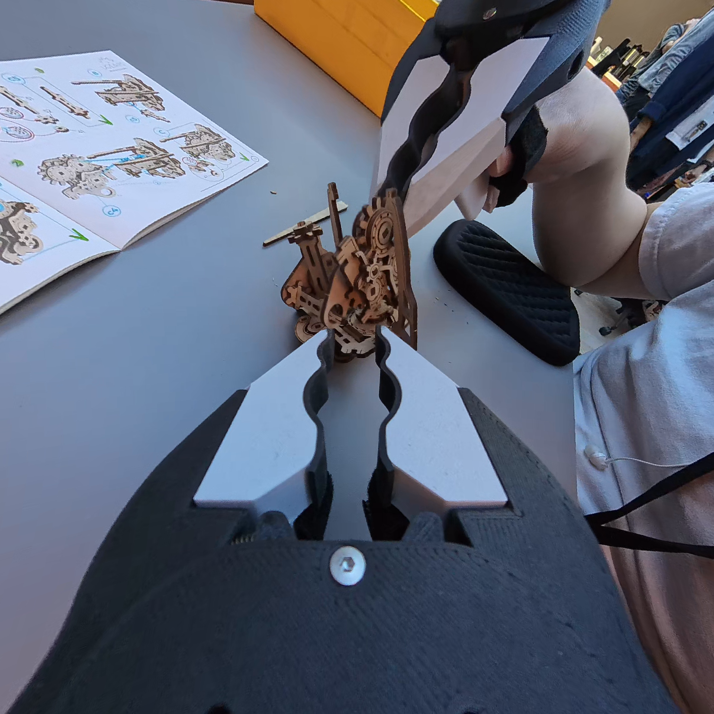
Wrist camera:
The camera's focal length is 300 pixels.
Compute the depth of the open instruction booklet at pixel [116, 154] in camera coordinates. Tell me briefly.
About 7.5in.

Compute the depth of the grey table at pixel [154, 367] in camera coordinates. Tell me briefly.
About 5.6in.

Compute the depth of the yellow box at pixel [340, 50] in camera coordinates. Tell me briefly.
About 14.9in.

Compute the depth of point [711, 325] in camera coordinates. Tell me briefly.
About 9.6in.

